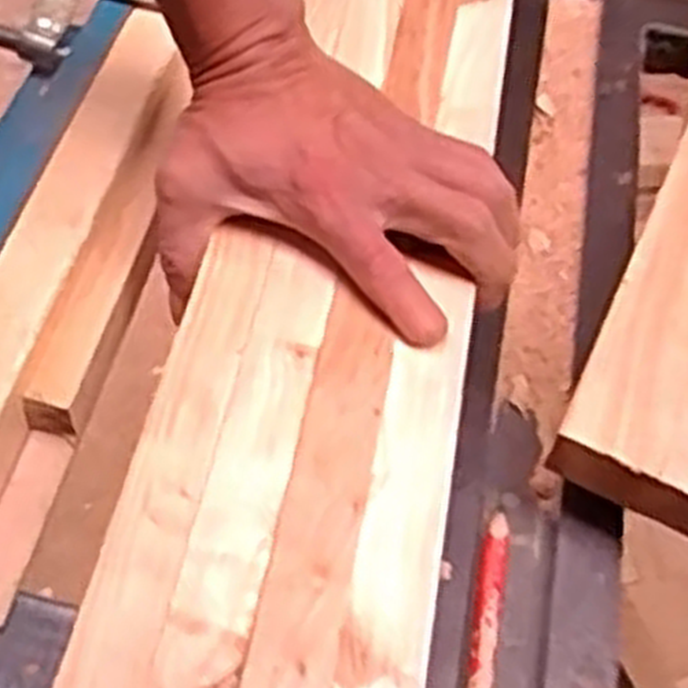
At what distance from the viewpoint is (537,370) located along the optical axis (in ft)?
1.799

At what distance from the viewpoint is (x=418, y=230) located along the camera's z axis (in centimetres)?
45.1

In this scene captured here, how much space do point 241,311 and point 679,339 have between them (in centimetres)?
19.2

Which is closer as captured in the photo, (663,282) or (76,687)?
(76,687)

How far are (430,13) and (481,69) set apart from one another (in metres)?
0.050

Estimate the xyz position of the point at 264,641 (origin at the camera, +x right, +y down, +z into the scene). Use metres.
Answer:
(-0.027, 0.097, 0.370)

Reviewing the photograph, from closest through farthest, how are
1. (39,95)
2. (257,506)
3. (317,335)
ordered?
(257,506) → (317,335) → (39,95)

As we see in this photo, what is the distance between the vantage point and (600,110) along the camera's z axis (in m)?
0.667

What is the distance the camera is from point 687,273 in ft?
1.684

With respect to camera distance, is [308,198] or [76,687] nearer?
[76,687]

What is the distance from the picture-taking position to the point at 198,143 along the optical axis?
45.8cm

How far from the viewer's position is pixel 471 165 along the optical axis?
1.545 feet

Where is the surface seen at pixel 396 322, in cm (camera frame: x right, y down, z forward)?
(2.1, -0.9, 44.0)

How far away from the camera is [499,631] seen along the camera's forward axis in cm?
46.6

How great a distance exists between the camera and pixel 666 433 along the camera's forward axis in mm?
458

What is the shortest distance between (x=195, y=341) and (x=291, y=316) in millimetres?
40

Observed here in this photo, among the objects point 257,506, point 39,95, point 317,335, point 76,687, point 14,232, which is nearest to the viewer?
point 76,687

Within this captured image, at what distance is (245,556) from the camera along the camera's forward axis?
1.269 ft

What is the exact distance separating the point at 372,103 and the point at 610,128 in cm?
22.9

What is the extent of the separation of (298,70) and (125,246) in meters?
0.119

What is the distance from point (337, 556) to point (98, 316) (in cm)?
17.1

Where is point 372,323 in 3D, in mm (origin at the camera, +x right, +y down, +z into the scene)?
(12, -9, 449)

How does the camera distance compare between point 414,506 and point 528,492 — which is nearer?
point 414,506
